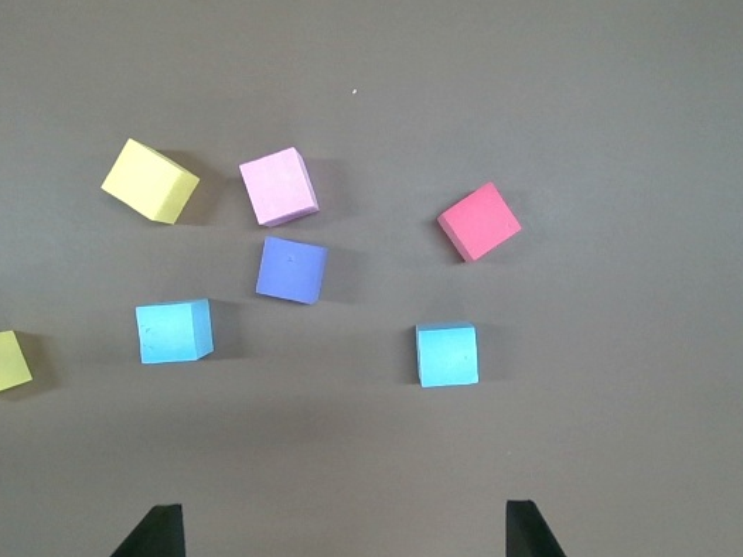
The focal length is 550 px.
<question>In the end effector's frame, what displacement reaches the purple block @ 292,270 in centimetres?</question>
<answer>left: 7.7 cm / up: 5.6 cm / forward: 41.2 cm</answer>
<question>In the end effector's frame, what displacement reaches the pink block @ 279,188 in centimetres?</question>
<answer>left: 8.9 cm / up: 14.0 cm / forward: 41.5 cm</answer>
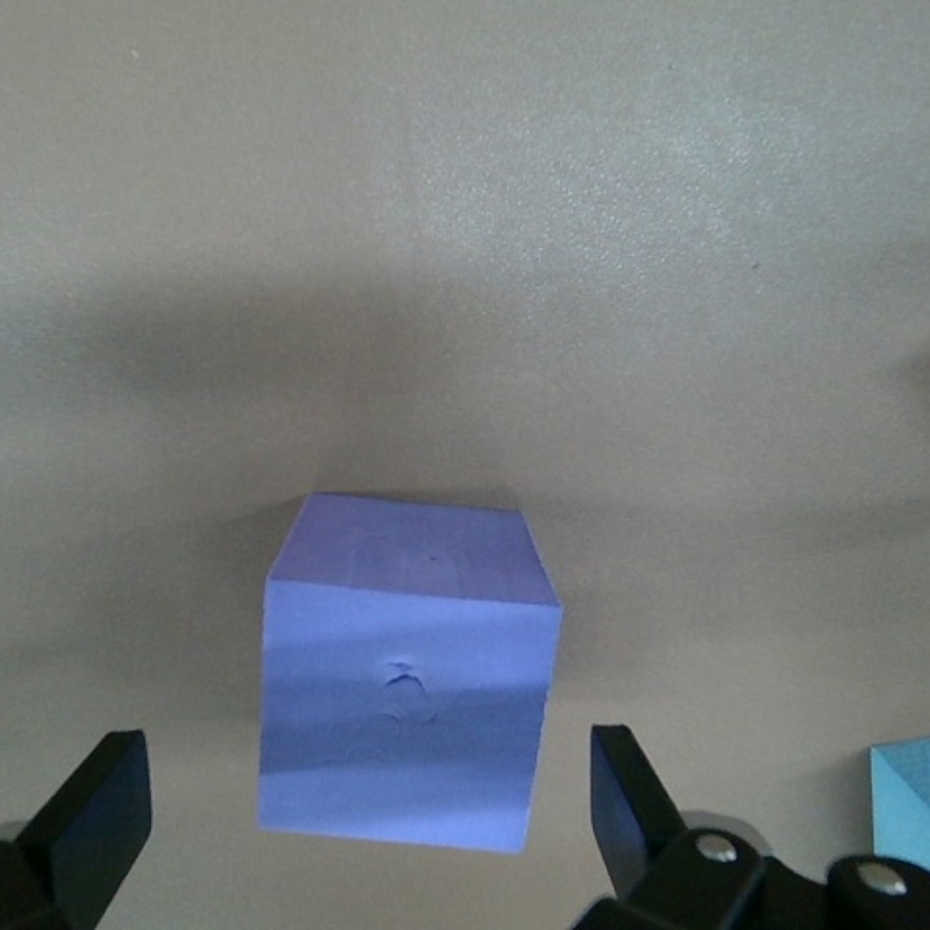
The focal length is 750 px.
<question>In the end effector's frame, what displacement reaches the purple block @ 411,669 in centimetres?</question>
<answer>right: 0.9 cm / up: 2.0 cm / back: 0.9 cm</answer>
